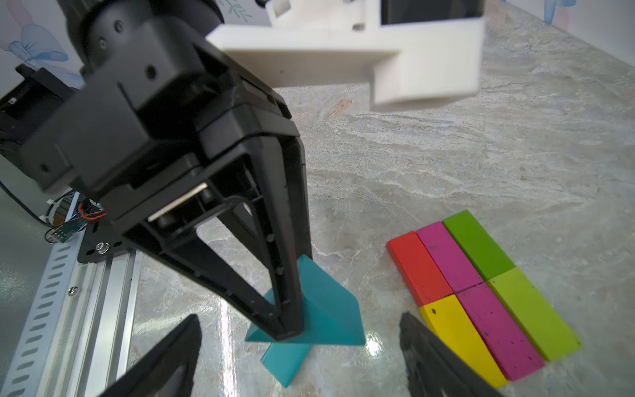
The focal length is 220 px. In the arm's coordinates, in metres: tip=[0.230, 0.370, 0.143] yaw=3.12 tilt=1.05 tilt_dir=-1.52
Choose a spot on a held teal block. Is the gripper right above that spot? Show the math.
Held teal block: pixel (329, 308)
Spot straight below the gripper: (305, 325)
Offset right in the picture ≈ 0.011 m
Offset up in the picture ≈ 0.007 m
Picture right, in the arm's axes = (cos(yaw), sin(yaw)) = (cos(3.12), sin(3.12)) = (-1.000, 0.022)
Picture up, in the arm's axes = (-sin(yaw), cos(yaw)) = (-0.022, -1.000)
Move = offset right × picture right + offset up × picture up = 0.011 × (-1.000, 0.022) + 0.007 × (-0.022, -1.000) = (-0.011, -0.007) m
Goal = tip + move = (0.230, 0.370) + (-0.011, -0.007) = (0.219, 0.363) m
Length of the move = √((-0.011)² + (-0.007)²) = 0.013 m
Lined up (within 0.02 m)? 0.013 < 0.02, so yes
